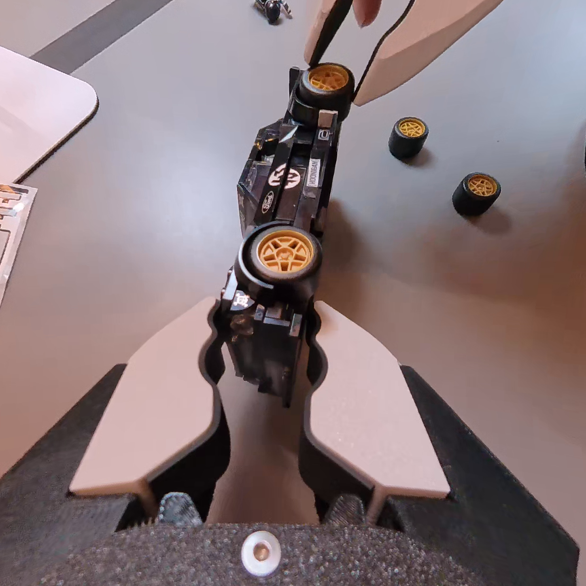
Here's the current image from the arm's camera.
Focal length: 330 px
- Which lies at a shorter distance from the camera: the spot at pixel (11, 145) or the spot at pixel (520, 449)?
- The spot at pixel (520, 449)
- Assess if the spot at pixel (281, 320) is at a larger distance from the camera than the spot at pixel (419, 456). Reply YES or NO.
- YES
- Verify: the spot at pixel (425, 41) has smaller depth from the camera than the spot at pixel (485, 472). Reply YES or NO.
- NO
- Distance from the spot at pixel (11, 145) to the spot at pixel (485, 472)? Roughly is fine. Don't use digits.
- Thirty-four centimetres
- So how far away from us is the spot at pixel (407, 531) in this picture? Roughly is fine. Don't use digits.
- Five centimetres
